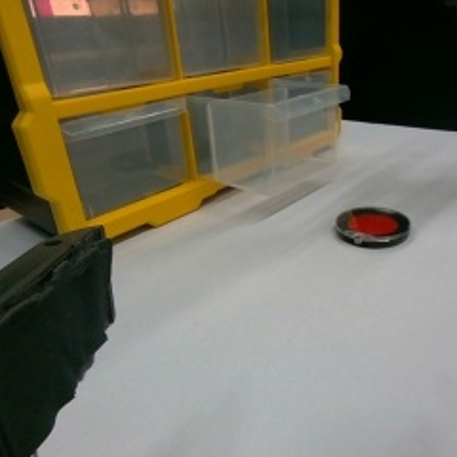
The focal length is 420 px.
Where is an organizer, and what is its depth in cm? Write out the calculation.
Pixel: (179, 92)
Endpoints: (16, 118), (337, 118)
Size in pixels = 337 - 16 = 321 px
Physical size ≈ 27.5 cm
Distance from the camera = focal length · physical size / size in pixels = 420 · 27.5 / 321 = 36.0 cm
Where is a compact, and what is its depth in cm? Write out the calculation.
Pixel: (372, 227)
Endpoints: (336, 227), (410, 227)
Size in pixels = 410 - 336 = 74 px
Physical size ≈ 5.9 cm
Distance from the camera = focal length · physical size / size in pixels = 420 · 5.9 / 74 = 33.5 cm
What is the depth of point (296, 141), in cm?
37.1
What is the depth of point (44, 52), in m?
0.283
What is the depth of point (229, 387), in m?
0.205
